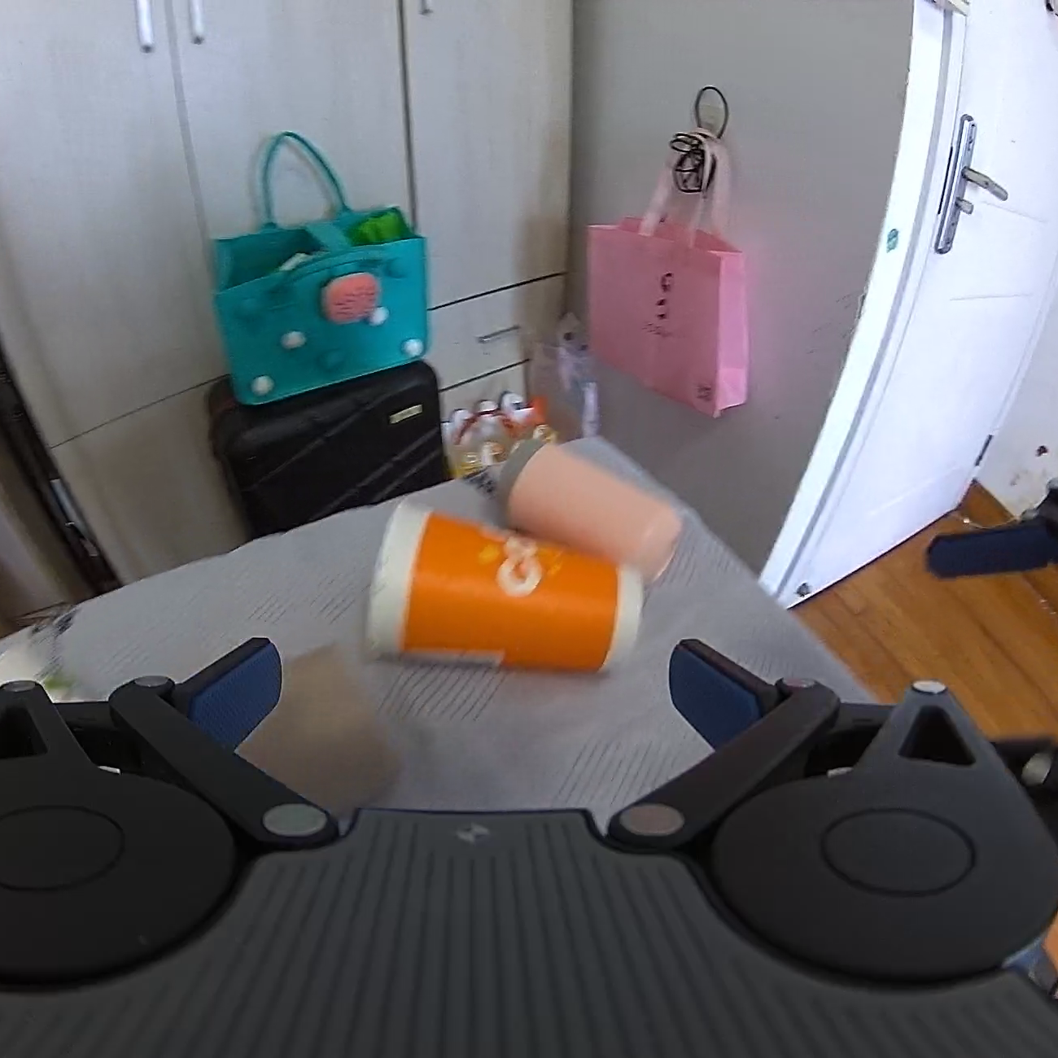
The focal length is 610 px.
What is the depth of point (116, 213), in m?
0.68
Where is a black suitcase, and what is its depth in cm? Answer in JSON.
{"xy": [360, 442], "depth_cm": 89.2}
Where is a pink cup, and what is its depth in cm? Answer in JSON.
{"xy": [553, 494], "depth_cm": 37.1}
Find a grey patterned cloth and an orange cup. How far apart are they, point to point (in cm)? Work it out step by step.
Grey patterned cloth: pixel (482, 740), depth ≈ 30.5 cm
Orange cup: pixel (459, 589), depth ≈ 29.9 cm
Difference across the image ≈ 8.3 cm
Depth difference = 30.5 − 29.9 = 0.6 cm
Total distance = √(difference across the image² + depth difference²) = √(8.3² + 0.6²) = 8.3 cm
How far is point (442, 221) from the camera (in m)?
0.99
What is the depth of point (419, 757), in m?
0.30
